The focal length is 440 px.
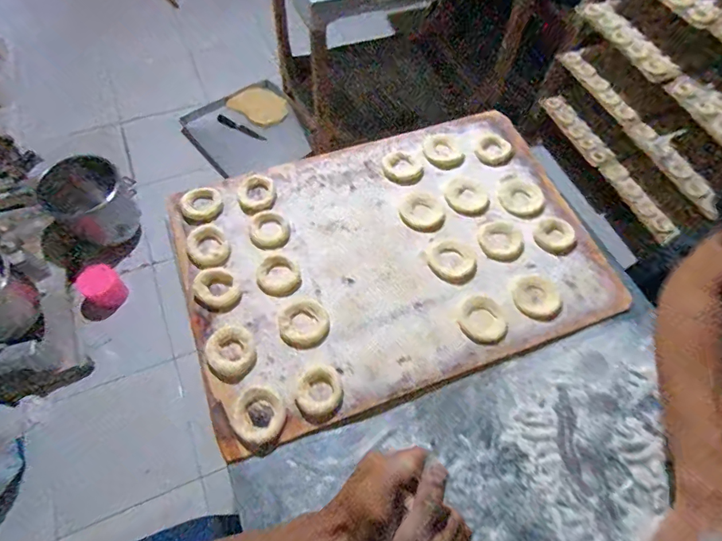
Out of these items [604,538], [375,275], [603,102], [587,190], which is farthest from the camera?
[587,190]

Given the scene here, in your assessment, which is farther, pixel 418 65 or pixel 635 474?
pixel 418 65

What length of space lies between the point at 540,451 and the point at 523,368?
10.6 cm

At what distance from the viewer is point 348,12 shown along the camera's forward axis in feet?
4.729

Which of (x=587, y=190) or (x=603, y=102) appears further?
(x=587, y=190)

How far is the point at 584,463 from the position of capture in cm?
53.9

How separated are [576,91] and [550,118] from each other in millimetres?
160

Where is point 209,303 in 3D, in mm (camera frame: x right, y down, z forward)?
(-214, 47, 623)

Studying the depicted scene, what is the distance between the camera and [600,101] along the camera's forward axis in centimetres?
165.8

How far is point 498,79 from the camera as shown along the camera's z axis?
72.99 inches

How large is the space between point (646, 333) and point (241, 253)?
606 millimetres

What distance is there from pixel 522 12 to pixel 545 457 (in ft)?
5.572

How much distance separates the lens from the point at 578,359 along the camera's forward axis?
59.8cm

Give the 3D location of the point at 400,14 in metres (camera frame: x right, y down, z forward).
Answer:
(0.138, -0.897, 1.523)

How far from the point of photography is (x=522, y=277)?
649 millimetres

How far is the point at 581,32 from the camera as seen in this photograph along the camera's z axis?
168.6 cm

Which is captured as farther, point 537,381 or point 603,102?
point 603,102

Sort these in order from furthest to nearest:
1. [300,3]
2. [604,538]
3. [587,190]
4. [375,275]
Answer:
1. [587,190]
2. [300,3]
3. [375,275]
4. [604,538]

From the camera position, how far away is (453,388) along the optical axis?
0.576 meters

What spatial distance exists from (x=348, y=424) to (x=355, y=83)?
1360 millimetres

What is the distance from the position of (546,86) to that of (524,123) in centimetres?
17.0

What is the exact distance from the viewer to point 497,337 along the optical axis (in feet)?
1.985

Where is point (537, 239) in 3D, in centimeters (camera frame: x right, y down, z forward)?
(27.8, -4.9, 68.0)
